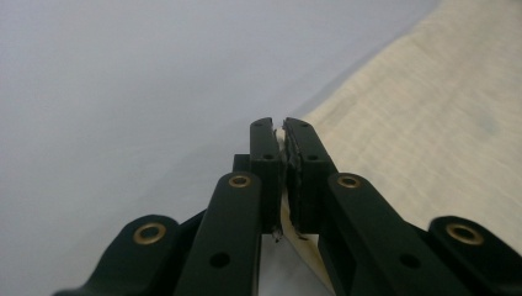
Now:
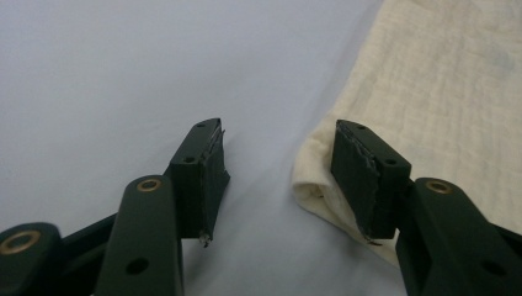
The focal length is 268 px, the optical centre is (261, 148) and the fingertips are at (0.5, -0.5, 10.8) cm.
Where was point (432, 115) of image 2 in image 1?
[397, 148]
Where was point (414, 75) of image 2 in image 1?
[393, 110]
